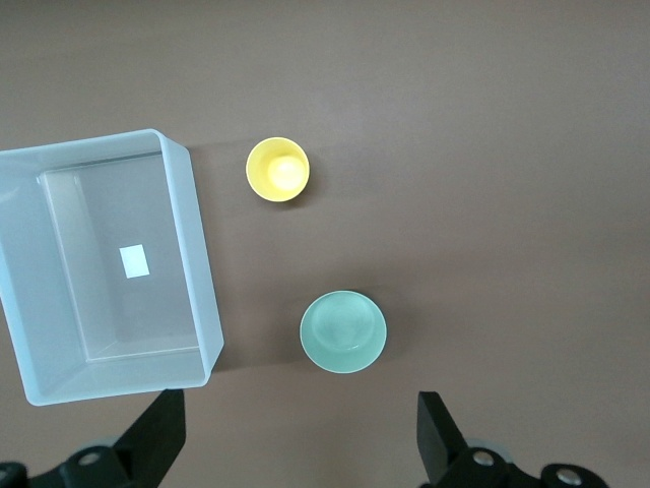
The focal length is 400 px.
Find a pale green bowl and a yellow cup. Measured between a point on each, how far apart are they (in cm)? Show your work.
Pale green bowl: at (343, 324), depth ≈ 59.4 cm
Yellow cup: at (278, 163), depth ≈ 54.9 cm
Difference across the image ≈ 25.1 cm
Depth difference = 59.4 - 54.9 = 4.5 cm
Distance = sqrt(difference across the image^2 + depth difference^2) = sqrt(25.1^2 + 4.5^2) = 25.5 cm
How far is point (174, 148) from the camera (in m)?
0.493
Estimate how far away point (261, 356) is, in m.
0.603
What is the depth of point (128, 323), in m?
0.598
